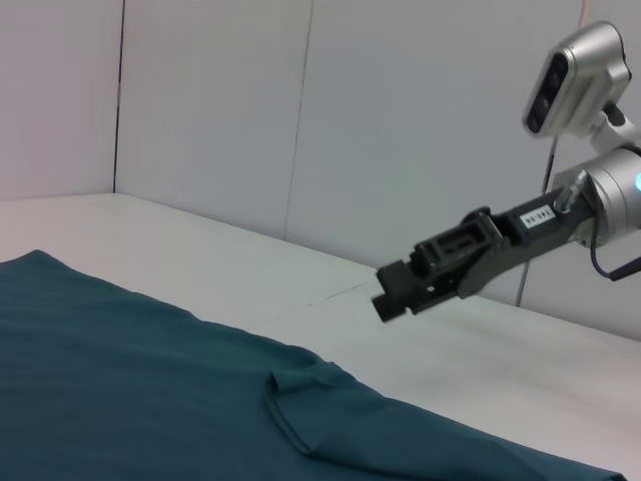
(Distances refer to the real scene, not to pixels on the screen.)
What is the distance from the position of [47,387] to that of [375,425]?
0.787 feet

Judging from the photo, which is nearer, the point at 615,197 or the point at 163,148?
the point at 615,197

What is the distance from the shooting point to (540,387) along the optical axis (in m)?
0.571

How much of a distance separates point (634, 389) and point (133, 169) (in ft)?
2.967

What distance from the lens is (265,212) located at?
102.2 centimetres

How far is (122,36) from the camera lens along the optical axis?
112.3 centimetres

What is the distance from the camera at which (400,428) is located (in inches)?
17.34

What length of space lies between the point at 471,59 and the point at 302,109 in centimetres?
27.0

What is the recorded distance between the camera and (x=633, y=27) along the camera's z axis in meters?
0.711

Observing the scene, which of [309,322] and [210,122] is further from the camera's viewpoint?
[210,122]

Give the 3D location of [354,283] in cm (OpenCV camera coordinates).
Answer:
(5.3, 5.2, 81.7)

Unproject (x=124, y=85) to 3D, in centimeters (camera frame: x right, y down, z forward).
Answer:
(-35.1, -29.4, 113.9)

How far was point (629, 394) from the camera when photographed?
0.584 m

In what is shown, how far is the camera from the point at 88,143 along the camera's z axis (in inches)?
43.80

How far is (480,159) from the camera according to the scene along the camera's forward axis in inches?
32.45

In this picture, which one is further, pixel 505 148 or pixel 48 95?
pixel 48 95

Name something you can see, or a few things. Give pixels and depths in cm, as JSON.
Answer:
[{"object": "white wall", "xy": [305, 121], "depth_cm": 96.0}]

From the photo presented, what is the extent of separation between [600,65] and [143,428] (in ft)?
1.502
